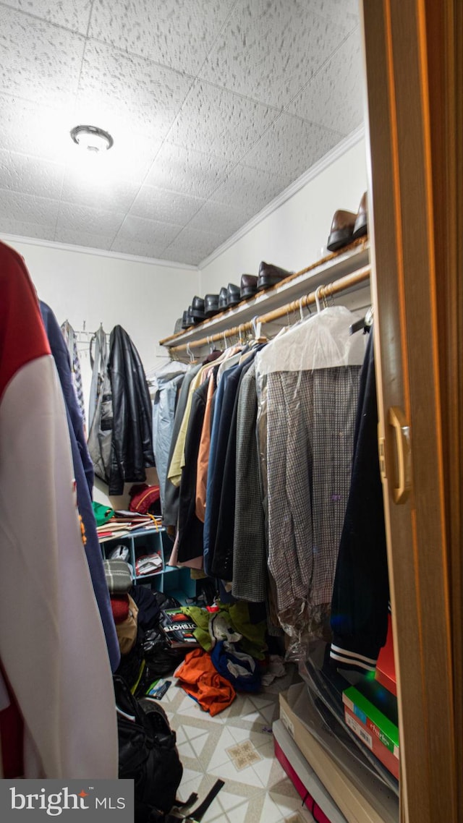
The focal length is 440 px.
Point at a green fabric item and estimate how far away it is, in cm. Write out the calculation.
Pixel: (235, 625)
Edges: (183, 610), (265, 638)
Apparent span = √((265 - 183)² + (638 - 610)²) = 87 px
Physical span ≈ 37.5 cm
Depth = focal length × physical span / apparent span = 440 × 37.5 / 87 = 189.7 cm
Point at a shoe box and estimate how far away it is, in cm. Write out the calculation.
Pixel: (374, 721)
Edges: (358, 683), (398, 779)
Apparent span = √((398 - 358)² + (779 - 683)²) = 104 px
Physical span ≈ 26.2 cm
Depth = focal length × physical span / apparent span = 440 × 26.2 / 104 = 110.8 cm
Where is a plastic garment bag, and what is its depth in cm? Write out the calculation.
Pixel: (308, 461)
Edges: (298, 657), (318, 314)
Apparent span = √((318 - 298)² + (657 - 314)²) = 344 px
Physical span ≈ 94.1 cm
Depth = focal length × physical span / apparent span = 440 × 94.1 / 344 = 120.4 cm
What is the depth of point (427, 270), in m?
0.552
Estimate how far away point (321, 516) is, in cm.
120.1
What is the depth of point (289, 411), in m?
1.220
